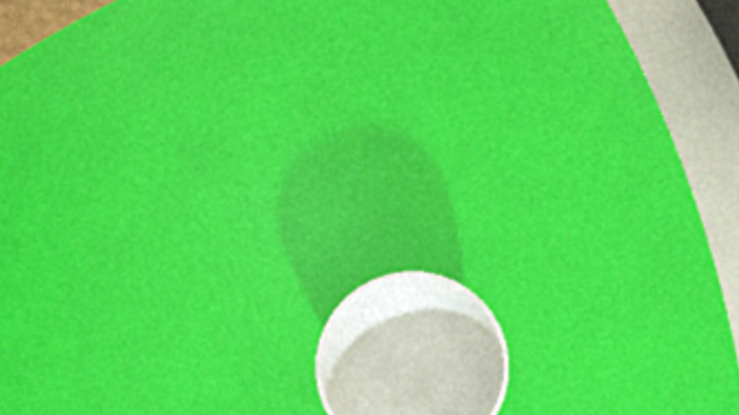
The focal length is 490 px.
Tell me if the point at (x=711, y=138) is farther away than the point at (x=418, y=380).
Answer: yes
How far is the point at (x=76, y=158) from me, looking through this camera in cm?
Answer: 43.0
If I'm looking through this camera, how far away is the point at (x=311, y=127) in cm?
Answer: 40.6
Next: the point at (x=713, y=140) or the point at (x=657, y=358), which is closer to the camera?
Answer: point at (x=657, y=358)
